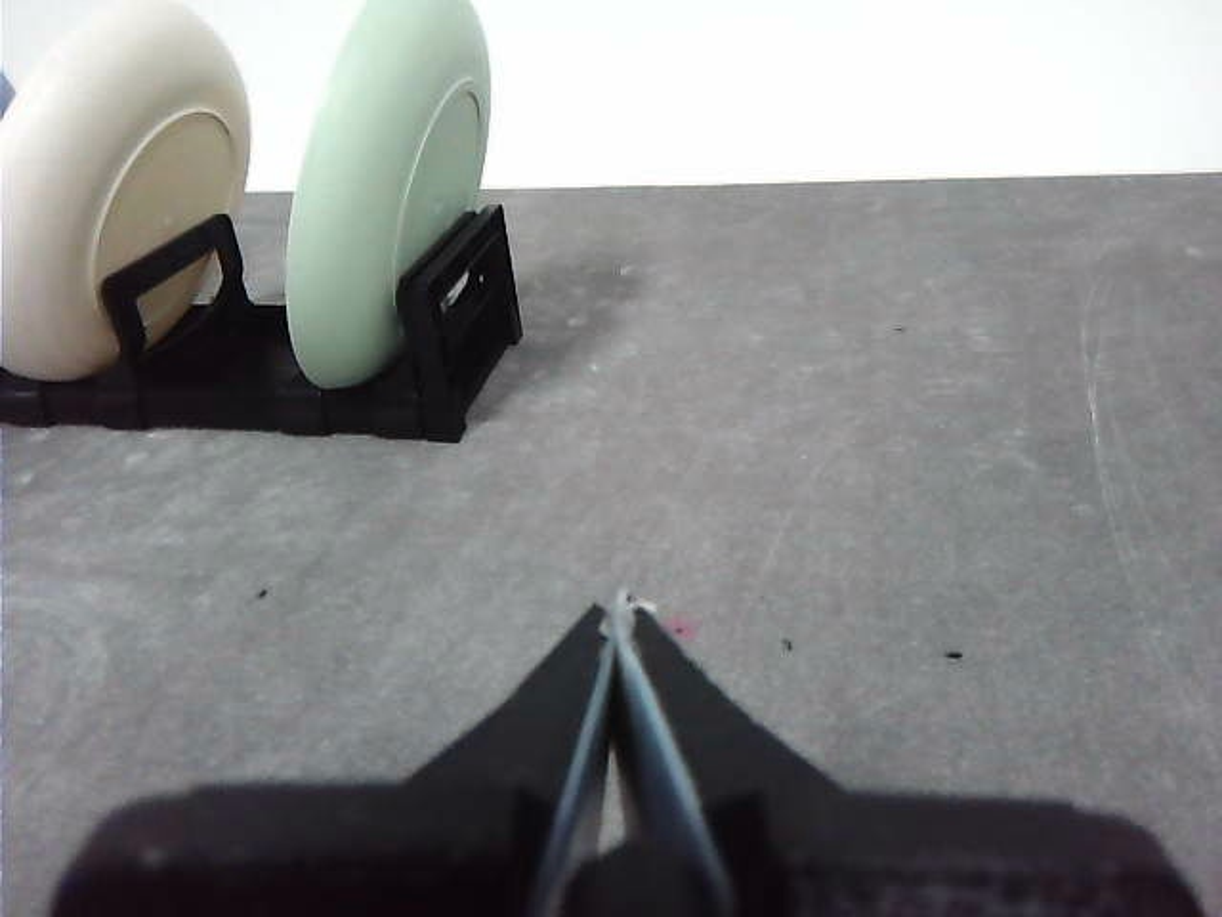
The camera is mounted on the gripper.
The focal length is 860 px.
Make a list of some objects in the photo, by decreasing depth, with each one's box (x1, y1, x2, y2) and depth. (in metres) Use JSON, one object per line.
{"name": "black dish rack", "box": [0, 206, 523, 443], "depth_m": 0.481}
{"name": "cream plate", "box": [0, 0, 250, 380], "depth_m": 0.373}
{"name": "green plate", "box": [286, 0, 491, 388], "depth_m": 0.337}

